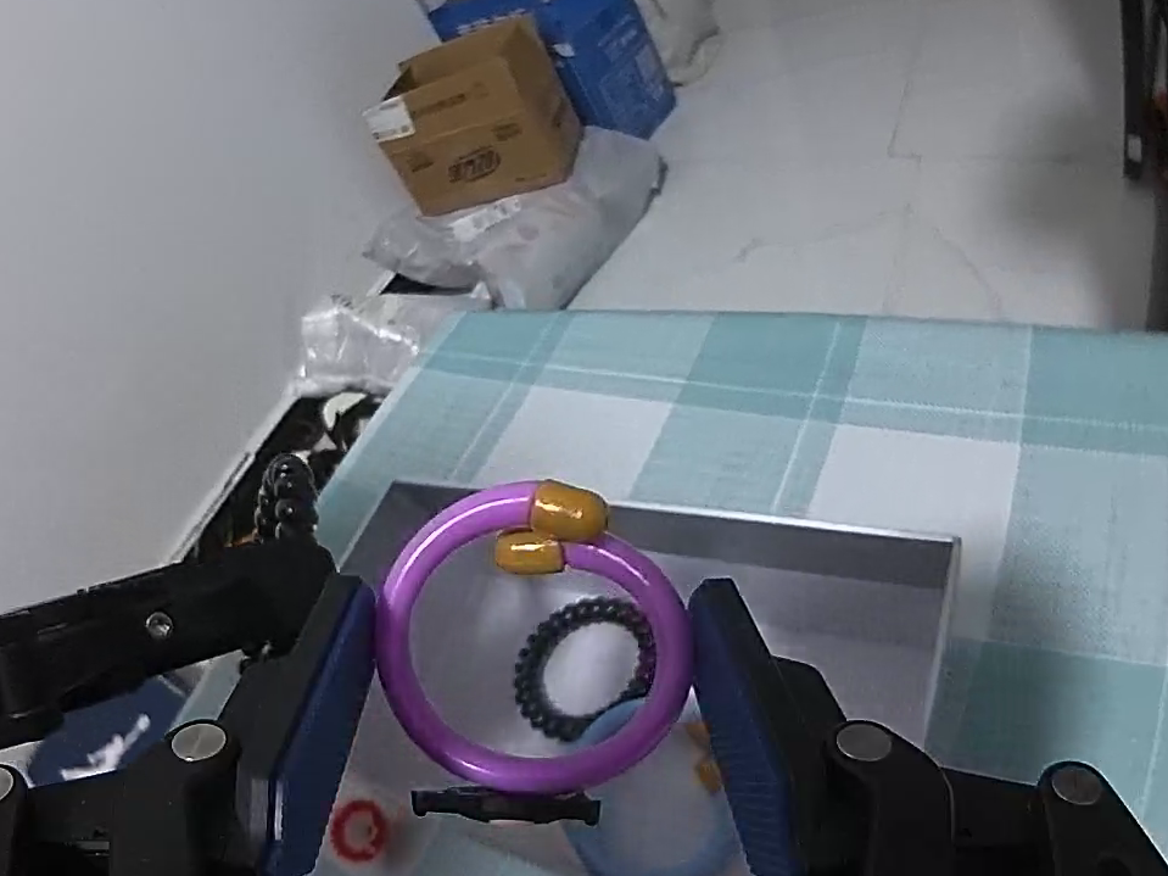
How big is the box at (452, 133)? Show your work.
Actual size ≈ 28.4 cm
Edge pixels: (391, 162), (561, 85)
Size in pixels = √((561 - 391)² + (162 - 85)²) = 187 px
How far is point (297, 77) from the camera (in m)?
1.037
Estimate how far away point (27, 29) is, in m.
0.700
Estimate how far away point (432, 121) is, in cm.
104.5
